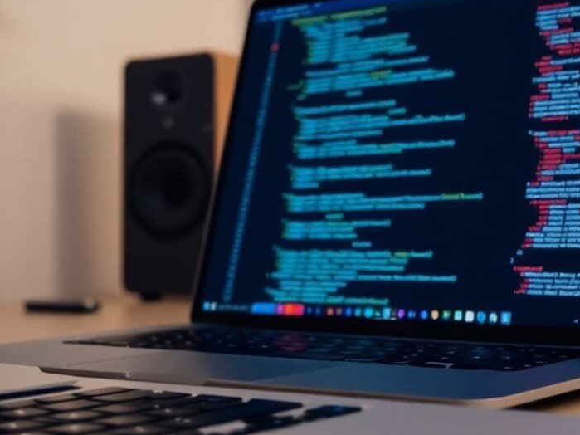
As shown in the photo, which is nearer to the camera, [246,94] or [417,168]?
[417,168]

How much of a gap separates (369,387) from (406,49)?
41cm

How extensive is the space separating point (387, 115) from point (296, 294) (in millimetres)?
163

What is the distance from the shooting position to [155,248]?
1.47 meters

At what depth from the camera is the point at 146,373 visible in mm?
585

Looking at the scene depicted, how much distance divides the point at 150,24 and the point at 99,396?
1333 mm

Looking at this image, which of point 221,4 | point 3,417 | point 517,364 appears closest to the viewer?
point 3,417

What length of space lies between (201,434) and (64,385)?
0.52 feet

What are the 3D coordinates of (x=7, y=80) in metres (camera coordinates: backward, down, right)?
(-1.51, -0.19, -0.40)

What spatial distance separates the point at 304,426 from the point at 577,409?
173mm

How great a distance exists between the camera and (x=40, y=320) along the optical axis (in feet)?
3.77

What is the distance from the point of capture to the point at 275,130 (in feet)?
3.09

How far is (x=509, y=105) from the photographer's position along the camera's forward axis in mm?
773

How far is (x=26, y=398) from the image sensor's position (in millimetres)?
487

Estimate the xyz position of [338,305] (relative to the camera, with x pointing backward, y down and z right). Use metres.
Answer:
(-0.83, 0.07, 0.04)

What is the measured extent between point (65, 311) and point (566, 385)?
837mm

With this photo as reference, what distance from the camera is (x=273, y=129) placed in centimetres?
94

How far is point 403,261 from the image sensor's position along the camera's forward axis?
0.81 meters

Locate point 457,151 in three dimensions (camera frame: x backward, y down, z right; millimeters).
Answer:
(-798, -50, 127)

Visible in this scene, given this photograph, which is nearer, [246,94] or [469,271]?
[469,271]

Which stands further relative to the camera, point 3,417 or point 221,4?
point 221,4

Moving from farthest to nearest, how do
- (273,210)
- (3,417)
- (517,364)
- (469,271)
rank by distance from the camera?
(273,210)
(469,271)
(517,364)
(3,417)

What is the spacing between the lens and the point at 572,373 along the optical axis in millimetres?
559
